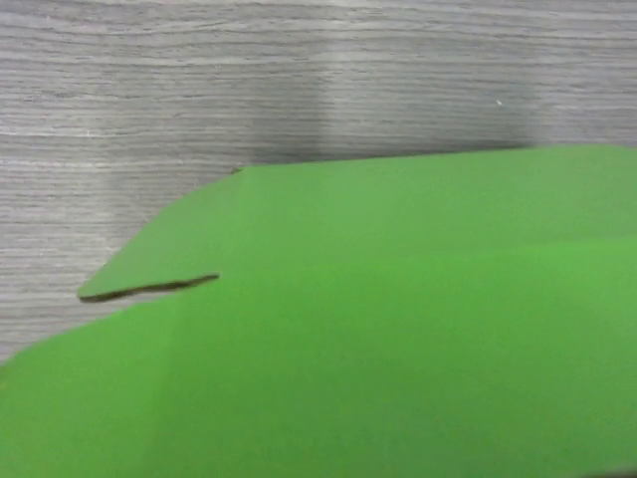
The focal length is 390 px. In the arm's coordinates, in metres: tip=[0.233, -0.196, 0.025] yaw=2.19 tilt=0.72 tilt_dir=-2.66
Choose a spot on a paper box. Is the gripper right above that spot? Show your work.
Paper box: pixel (421, 316)
Spot straight below the gripper: (306, 279)
Error right in the picture ≈ 0.000 m
Error up in the picture ≈ 0.028 m, ignoring height (the point only appears below the landing spot because of the viewpoint)
Picture right, in the arm's axes = (cos(yaw), sin(yaw)) = (cos(2.19), sin(2.19)) = (-0.580, 0.814)
Picture up, in the arm's axes = (-sin(yaw), cos(yaw)) = (-0.814, -0.580)
Move = error right * picture right + error up * picture up = 0.000 * (-0.580, 0.814) + 0.028 * (-0.814, -0.580) = (-0.023, -0.016) m
New position = tip + move = (0.233, -0.196) + (-0.023, -0.016) = (0.210, -0.212) m
Distance to move = sqrt((-0.023)^2 + (-0.016)^2) = 0.028 m
Lined up (within 0.02 m)? 0.028 >= 0.02, so no
